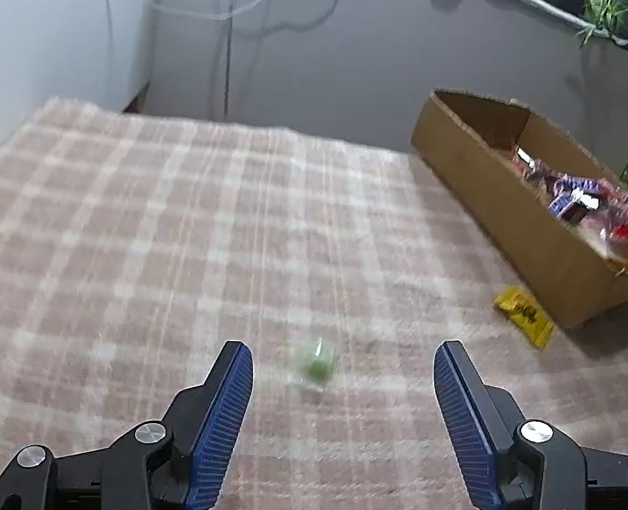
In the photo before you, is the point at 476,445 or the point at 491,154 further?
the point at 491,154

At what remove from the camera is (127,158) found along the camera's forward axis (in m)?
0.293

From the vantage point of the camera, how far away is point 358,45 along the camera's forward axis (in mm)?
663

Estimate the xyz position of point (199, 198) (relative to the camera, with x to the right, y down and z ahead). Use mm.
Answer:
(-78, -38, 278)

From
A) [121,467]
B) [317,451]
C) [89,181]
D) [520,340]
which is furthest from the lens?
[89,181]

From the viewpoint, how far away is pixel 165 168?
0.961 feet

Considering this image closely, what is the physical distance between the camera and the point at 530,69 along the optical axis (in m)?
0.678

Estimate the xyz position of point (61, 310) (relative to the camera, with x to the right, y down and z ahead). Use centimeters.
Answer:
(-13.0, 2.9, 19.0)

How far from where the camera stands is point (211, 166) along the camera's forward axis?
0.306 meters

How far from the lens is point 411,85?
0.712m

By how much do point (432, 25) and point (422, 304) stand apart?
59.0 centimetres

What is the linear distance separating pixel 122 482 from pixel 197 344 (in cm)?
13.6

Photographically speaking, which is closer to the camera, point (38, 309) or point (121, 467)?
point (121, 467)

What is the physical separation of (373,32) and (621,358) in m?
0.623

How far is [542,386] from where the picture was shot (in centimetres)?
21.7

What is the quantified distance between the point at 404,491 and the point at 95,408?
13.8 cm

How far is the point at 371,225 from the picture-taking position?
0.296 metres

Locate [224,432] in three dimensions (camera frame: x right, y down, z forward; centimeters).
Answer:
(-2.1, 4.1, 9.1)

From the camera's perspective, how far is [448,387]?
0.334ft

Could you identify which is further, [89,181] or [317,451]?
[89,181]

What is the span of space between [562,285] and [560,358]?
0.049 m

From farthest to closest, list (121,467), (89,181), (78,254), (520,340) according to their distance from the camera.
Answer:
(89,181) > (520,340) > (78,254) > (121,467)

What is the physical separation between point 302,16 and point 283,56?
0.079m
